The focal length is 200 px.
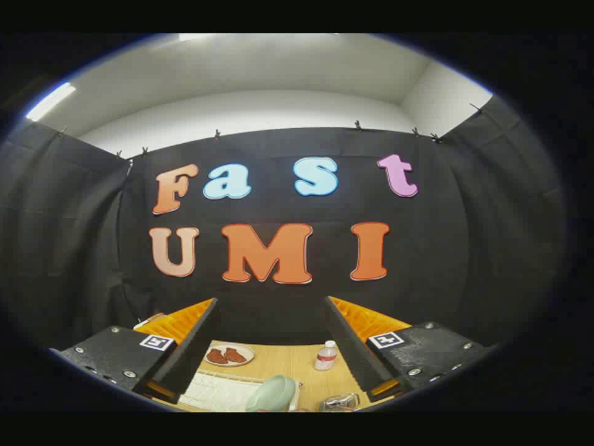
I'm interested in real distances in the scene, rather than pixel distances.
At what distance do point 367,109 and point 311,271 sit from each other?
1.399m

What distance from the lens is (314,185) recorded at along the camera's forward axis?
767 mm

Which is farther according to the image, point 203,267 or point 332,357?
point 203,267

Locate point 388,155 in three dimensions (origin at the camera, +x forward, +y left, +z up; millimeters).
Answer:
(797, -416, 344)

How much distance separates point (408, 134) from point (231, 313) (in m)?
1.234

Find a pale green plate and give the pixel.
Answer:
(273, 393)

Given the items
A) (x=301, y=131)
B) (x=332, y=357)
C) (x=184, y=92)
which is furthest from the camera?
(x=184, y=92)

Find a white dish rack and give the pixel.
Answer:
[220, 390]

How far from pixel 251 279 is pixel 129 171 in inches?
36.84

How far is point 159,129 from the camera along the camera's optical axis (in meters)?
1.041

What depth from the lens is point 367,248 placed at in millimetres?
721

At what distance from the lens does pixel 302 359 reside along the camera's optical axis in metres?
0.524

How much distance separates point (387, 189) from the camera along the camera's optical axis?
0.765 m

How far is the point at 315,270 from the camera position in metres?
0.703

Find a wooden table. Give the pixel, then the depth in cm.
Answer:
[297,365], 48.7 cm

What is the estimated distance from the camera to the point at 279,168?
2.556ft

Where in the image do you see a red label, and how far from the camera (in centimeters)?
(326, 358), 43.1 centimeters

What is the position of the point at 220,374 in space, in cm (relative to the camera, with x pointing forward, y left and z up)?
(40.2, 20.2, -51.3)

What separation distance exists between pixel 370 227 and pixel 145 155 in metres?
1.177

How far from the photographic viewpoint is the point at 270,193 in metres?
0.759

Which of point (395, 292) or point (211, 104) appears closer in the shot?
point (395, 292)
